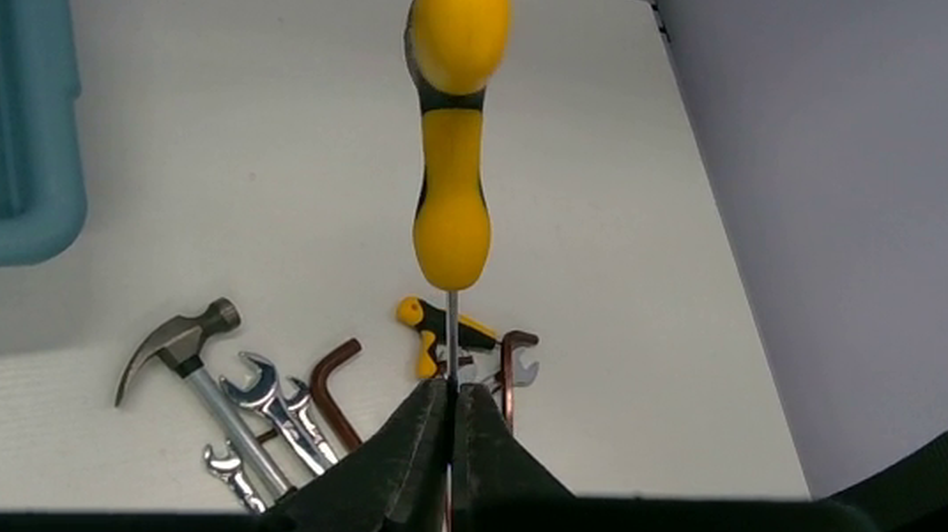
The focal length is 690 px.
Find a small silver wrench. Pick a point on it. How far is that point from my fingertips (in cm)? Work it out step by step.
Where the fingertips would meet: at (450, 397), depth: about 14.9 cm
Small silver wrench: at (260, 396), depth: about 40.5 cm
Ahead = object depth - fingertip depth = 40.5 - 14.9 = 25.6 cm
Right of the fingertips: about -12.1 cm
Down from the fingertips: about 2.9 cm
Distance = sqrt(ahead^2 + right^2 + down^2) = sqrt(25.6^2 + (-12.1)^2 + 2.9^2) = 28.5 cm
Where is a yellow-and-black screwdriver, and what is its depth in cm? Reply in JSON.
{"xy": [457, 25], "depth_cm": 9.2}
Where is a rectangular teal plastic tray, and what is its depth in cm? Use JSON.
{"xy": [0, 197], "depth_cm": 35.3}
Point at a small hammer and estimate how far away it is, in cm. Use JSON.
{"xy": [177, 342], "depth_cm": 38.0}
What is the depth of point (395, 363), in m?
0.466
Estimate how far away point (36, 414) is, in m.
0.349
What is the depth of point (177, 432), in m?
0.382
